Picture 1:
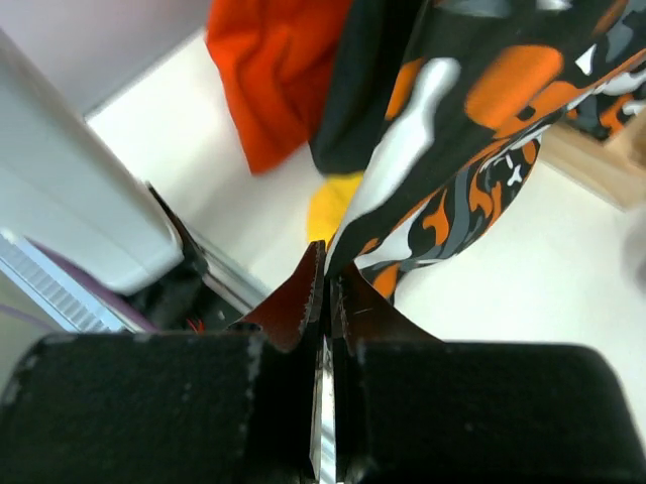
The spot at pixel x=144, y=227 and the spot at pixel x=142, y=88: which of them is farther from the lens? the spot at pixel x=142, y=88
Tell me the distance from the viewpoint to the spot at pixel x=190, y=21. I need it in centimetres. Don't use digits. fifty-six centimetres
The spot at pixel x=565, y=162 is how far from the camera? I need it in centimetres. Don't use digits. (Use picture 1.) fifty centimetres
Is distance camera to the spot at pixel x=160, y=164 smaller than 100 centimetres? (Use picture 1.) yes
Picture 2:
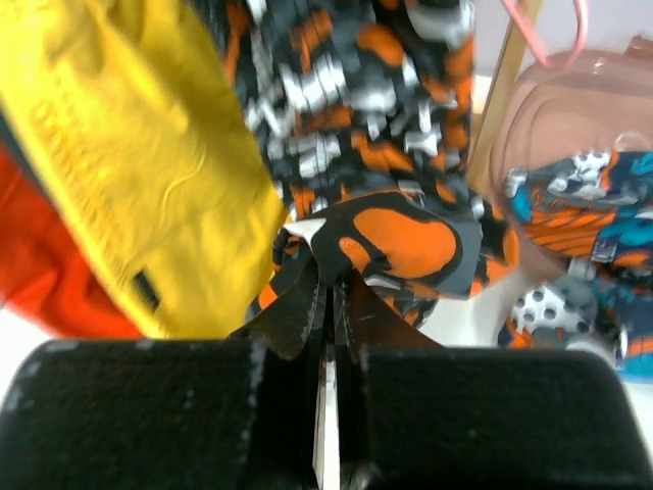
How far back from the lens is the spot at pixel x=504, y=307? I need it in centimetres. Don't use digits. forty-eight centimetres
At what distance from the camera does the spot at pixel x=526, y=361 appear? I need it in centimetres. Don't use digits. four centimetres
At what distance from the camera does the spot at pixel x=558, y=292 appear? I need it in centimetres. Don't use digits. thirty-eight centimetres
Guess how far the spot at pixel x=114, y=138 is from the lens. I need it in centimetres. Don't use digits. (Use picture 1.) fifty-one centimetres
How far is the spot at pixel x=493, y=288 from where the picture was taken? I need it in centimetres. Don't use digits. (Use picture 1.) forty-five centimetres
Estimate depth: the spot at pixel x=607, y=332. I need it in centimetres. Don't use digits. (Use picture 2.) thirty-five centimetres
